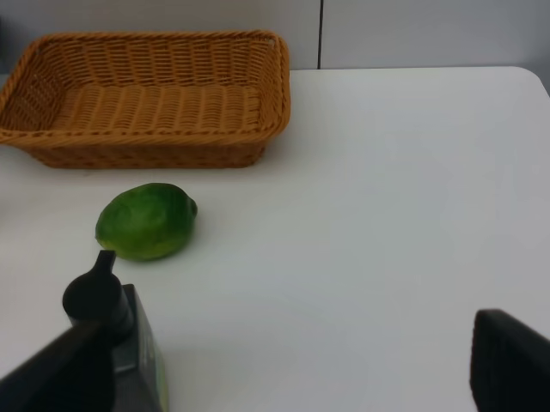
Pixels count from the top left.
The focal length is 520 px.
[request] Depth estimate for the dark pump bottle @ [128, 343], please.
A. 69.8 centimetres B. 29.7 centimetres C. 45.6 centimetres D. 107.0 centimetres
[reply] B. 29.7 centimetres
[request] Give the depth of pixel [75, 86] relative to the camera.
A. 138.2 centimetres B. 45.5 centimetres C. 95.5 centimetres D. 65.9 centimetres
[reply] D. 65.9 centimetres
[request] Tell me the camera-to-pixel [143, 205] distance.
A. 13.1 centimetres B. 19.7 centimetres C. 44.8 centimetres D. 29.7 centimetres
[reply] C. 44.8 centimetres
